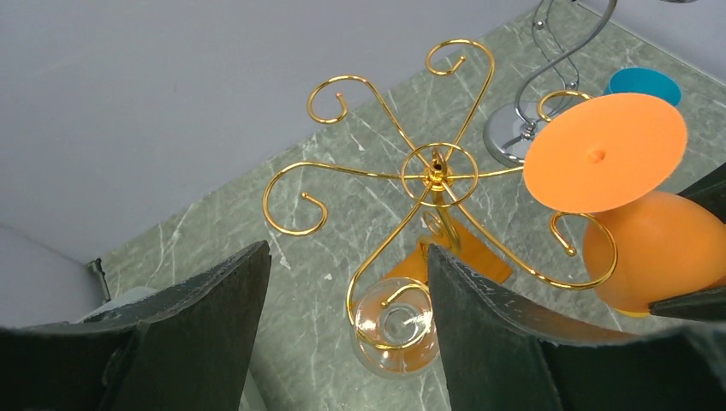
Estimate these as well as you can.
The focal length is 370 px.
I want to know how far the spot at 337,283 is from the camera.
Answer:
57.8 cm from the camera.
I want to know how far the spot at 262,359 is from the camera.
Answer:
53.8 cm from the camera.
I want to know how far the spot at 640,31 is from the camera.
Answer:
78.3 cm from the camera.
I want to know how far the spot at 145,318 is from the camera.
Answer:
7.3 cm from the camera.
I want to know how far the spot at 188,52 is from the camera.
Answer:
49.8 cm from the camera.
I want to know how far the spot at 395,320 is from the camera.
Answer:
22.3 cm from the camera.
